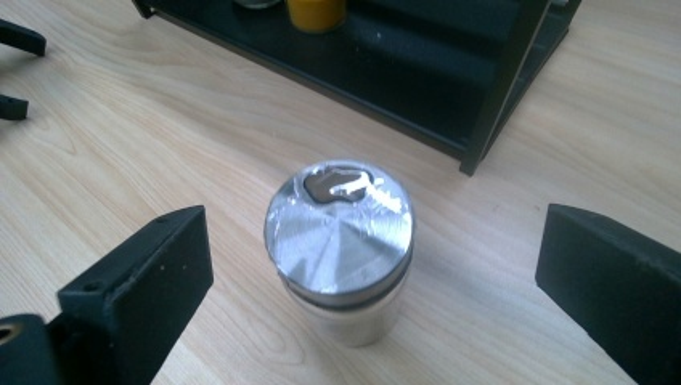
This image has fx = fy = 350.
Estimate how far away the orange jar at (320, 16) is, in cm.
34.4
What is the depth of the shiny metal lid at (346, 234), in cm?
12.5
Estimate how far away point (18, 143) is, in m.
0.32
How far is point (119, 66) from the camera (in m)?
0.36
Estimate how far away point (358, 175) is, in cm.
13.2
